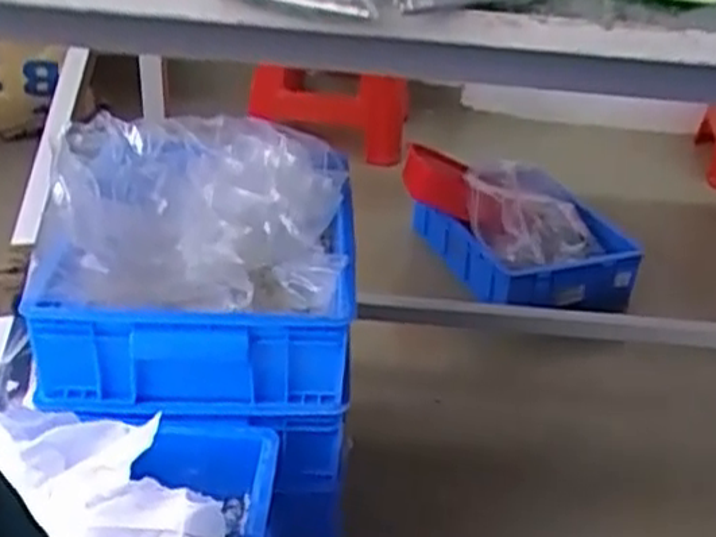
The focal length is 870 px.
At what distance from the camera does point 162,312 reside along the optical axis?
78.0cm

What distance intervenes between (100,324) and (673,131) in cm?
199.6

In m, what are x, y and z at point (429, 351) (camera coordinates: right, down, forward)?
(0.107, 0.124, 1.299)

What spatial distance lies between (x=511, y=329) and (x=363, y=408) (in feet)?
0.830

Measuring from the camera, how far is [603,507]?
1.253m

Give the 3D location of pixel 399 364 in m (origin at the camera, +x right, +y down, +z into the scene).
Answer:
(0.063, 0.145, 1.309)

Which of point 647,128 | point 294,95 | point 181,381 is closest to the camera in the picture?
point 181,381

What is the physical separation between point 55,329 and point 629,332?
848mm

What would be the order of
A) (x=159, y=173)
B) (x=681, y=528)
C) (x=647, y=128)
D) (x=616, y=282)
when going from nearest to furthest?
1. (x=159, y=173)
2. (x=681, y=528)
3. (x=616, y=282)
4. (x=647, y=128)

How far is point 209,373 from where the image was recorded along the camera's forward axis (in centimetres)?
80.3

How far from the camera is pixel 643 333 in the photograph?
1.288 meters

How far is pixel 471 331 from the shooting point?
50.32 inches

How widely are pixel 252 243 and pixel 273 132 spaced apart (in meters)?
0.139

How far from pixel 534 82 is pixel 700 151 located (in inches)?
78.58

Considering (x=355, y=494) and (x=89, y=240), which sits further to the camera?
(x=355, y=494)

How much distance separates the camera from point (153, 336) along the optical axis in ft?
2.544

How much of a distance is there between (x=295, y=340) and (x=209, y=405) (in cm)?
10.6

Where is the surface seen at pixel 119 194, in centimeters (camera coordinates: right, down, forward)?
(-25.2, -7.8, 93.3)

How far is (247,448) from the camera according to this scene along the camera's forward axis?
2.581 ft

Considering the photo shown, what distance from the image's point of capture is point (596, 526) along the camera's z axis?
4.072 feet

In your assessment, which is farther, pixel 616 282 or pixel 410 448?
pixel 616 282

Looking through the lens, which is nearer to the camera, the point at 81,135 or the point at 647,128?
the point at 81,135

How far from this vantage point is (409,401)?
1323mm
